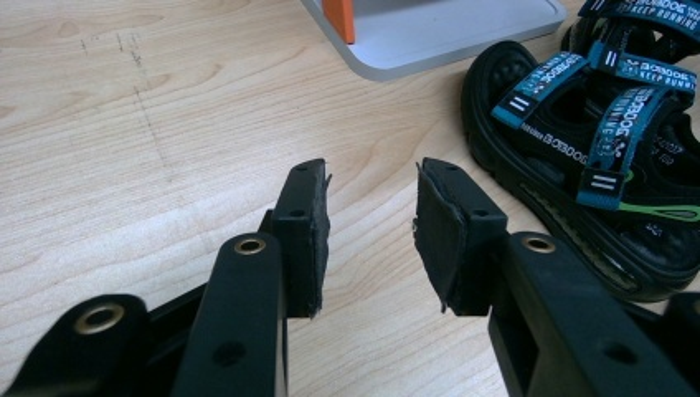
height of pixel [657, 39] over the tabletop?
7.4 cm
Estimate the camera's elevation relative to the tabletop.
18.2 cm
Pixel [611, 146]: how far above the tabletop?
6.7 cm
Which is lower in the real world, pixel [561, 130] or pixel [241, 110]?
pixel [241, 110]
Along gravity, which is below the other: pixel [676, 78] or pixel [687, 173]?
pixel [687, 173]
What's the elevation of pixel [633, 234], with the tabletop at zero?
3.9 cm
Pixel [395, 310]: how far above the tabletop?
0.0 cm
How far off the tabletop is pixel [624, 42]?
7.3 cm
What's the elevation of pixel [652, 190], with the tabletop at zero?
6.2 cm
